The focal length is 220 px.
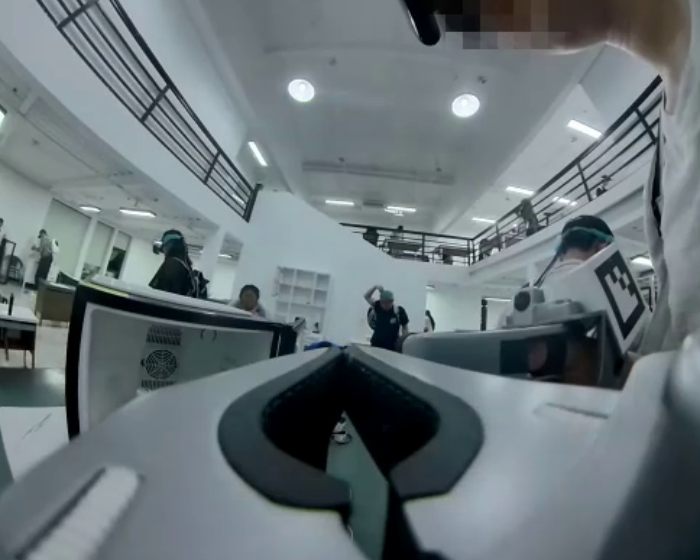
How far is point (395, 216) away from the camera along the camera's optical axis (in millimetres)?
9104

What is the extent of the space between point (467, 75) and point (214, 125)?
5.225 metres

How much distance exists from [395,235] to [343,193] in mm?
3058

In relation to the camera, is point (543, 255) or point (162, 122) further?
point (543, 255)

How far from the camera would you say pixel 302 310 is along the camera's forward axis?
4352mm

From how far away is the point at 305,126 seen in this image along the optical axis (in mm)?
4979

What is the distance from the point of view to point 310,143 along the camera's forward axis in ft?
18.537

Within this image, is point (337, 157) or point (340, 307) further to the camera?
point (337, 157)

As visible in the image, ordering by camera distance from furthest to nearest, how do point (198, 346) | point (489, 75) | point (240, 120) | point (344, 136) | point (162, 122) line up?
1. point (344, 136)
2. point (240, 120)
3. point (489, 75)
4. point (162, 122)
5. point (198, 346)

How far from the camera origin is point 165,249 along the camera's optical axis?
1.400m

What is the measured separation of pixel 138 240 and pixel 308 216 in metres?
6.049

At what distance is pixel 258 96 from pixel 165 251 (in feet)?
14.642

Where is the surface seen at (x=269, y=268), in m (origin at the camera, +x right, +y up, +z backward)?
(-1.693, 0.217, -4.428)

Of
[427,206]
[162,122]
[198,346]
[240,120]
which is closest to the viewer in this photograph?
[198,346]

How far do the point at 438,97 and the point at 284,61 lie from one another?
3.580 metres

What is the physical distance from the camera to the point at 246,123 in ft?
12.948

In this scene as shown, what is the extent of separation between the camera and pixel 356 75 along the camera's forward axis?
3.443 m

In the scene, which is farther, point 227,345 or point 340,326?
point 340,326

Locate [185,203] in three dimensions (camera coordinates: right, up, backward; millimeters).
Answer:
(-2540, 1099, -2705)

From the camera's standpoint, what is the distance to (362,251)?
182.46 inches

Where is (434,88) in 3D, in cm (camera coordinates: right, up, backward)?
(193.2, 407.6, -346.8)

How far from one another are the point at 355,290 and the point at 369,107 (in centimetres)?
438.1

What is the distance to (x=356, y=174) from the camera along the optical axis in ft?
22.538
